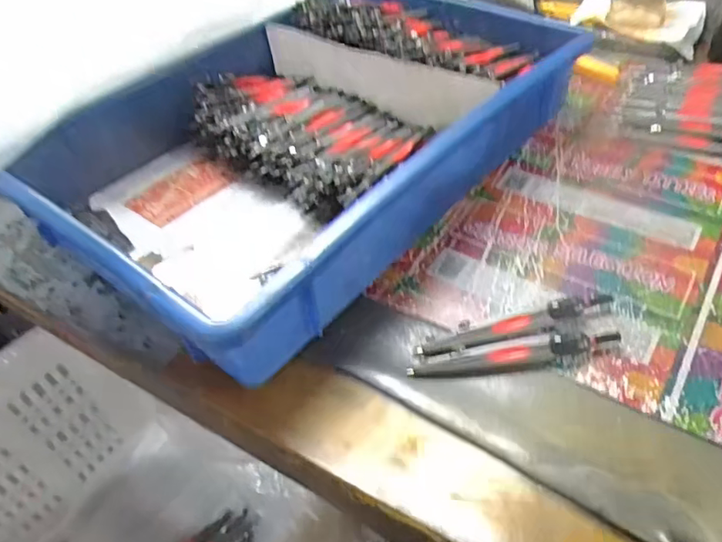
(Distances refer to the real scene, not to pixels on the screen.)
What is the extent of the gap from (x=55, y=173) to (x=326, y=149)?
206 millimetres

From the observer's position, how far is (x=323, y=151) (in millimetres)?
448

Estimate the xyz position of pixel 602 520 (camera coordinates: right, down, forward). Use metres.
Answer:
(0.119, 0.122, 0.269)

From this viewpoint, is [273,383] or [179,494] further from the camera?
[179,494]

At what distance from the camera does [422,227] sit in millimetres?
422

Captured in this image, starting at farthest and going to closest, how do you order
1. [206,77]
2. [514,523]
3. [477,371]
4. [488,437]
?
[206,77] > [477,371] > [488,437] > [514,523]

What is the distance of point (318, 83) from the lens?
1.769 feet

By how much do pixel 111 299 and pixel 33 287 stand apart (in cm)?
6.4

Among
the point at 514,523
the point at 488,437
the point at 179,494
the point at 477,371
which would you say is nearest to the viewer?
the point at 514,523

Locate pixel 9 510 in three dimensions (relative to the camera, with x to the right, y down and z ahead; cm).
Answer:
(-36.1, 24.7, 59.7)

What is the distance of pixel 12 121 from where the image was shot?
788mm

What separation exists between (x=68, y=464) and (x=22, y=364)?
150 mm

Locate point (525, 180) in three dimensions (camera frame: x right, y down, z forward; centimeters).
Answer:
(13.7, -7.5, 46.0)

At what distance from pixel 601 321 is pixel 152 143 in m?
0.400

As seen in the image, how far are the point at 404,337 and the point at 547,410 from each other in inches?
3.82

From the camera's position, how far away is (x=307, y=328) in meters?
0.342

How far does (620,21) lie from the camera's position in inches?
24.05

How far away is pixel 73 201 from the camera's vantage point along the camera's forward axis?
0.464 metres

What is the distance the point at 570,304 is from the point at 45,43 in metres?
0.834

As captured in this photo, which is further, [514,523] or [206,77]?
[206,77]

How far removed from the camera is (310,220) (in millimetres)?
444

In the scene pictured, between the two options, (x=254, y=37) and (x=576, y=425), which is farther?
(x=254, y=37)

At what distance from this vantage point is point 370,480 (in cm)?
29.2
